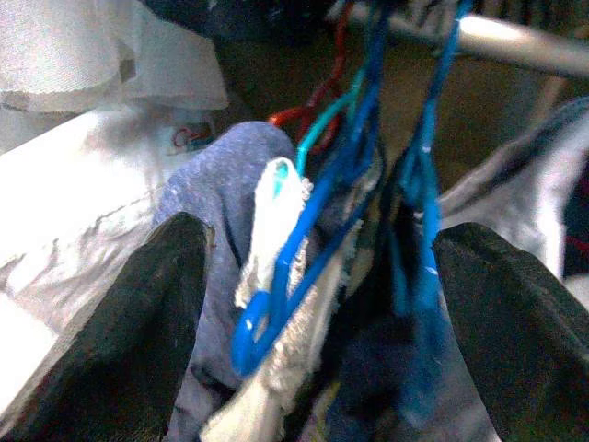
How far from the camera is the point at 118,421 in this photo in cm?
5.8

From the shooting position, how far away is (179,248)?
0.08m

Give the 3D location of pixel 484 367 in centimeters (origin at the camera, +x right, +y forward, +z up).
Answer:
(4.0, 7.8, -3.2)

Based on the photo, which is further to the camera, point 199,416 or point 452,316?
point 199,416

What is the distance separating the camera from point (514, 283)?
0.07 metres

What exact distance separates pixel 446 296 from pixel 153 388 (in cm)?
7.4

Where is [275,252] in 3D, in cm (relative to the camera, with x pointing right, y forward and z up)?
(-0.8, 16.1, -1.5)

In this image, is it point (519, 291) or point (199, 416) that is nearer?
point (519, 291)

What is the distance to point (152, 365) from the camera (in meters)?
0.07

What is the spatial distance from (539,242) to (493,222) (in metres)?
0.05

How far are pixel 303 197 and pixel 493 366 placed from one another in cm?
11.0

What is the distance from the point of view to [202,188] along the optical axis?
168 millimetres

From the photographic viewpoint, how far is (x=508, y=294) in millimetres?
70

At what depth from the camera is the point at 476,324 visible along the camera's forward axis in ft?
0.27

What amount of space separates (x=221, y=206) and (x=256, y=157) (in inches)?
1.22

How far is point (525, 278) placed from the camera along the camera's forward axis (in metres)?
0.07

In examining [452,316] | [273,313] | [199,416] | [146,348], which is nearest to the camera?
[146,348]
